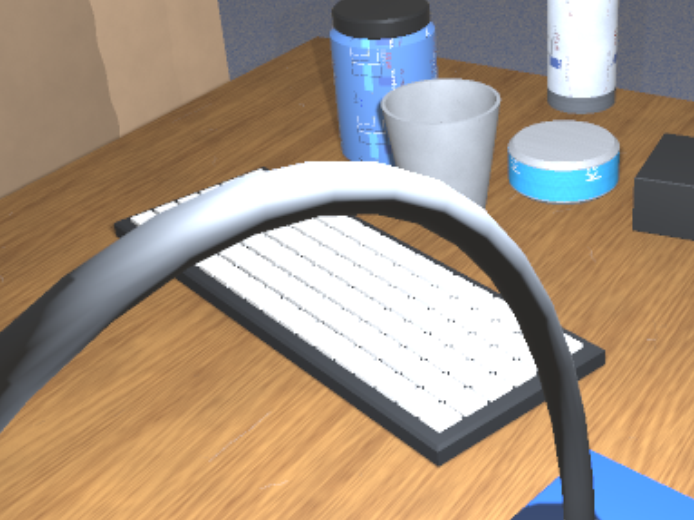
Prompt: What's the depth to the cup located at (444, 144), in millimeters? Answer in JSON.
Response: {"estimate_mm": 786}

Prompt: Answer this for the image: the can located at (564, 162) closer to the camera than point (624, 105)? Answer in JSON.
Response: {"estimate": true}

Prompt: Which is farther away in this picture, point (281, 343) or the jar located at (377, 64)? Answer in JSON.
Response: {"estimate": "jar located at (377, 64)"}

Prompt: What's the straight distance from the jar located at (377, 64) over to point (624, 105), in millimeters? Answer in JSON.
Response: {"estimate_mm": 254}

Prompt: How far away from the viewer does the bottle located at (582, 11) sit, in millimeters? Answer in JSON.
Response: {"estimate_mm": 935}

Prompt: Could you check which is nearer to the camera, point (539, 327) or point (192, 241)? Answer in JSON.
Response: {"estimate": "point (192, 241)"}

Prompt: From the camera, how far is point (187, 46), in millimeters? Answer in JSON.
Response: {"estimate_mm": 1264}

